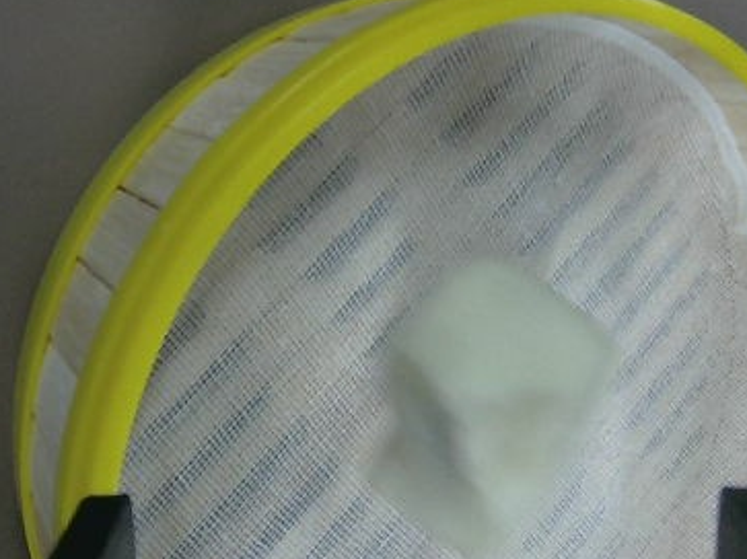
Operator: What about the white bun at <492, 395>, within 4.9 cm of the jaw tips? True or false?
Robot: False.
